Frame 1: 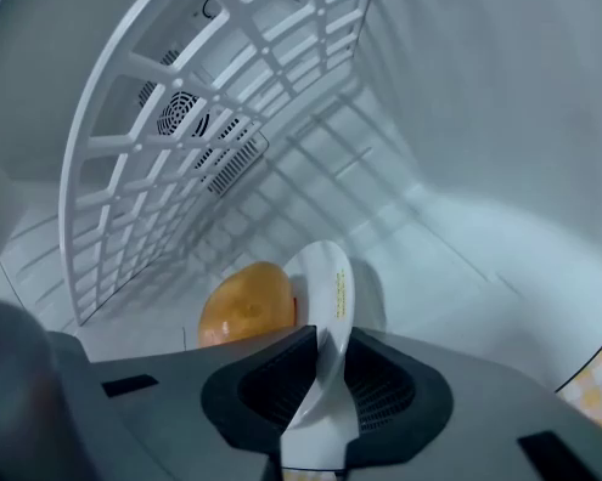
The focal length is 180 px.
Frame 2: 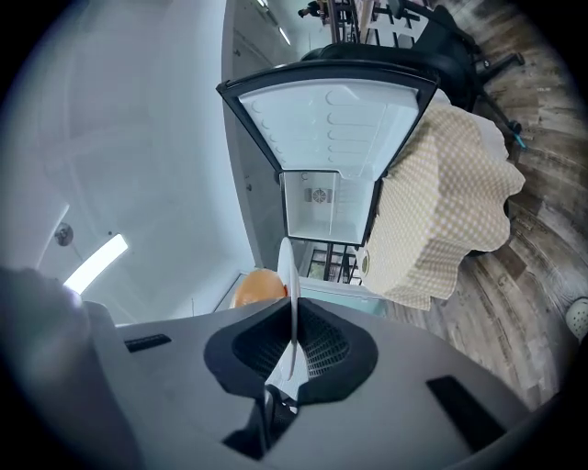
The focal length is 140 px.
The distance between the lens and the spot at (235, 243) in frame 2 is 222.8 centimeters.
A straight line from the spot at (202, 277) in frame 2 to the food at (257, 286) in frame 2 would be 262.4 centimeters long.
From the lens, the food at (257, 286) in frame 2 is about 13.0 centimeters away.
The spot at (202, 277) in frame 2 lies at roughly 208.8 centimeters from the camera.
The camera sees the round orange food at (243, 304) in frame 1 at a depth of 11.9 centimeters.
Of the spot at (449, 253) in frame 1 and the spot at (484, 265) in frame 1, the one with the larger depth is the spot at (449, 253) in frame 1.
